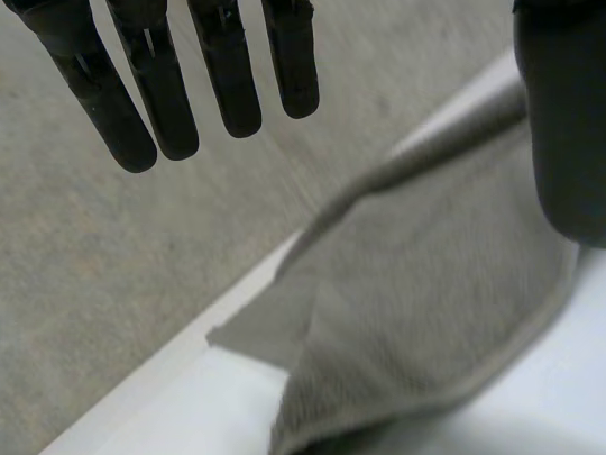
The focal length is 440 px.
farther of pixel (237, 188) and pixel (11, 253)	pixel (237, 188)
camera-nearest of pixel (225, 429) and pixel (195, 76)	pixel (225, 429)
measured distance pixel (195, 76) to pixel (225, 429) (millimeters)	497
pixel (269, 179) camera range (millimeters)	667
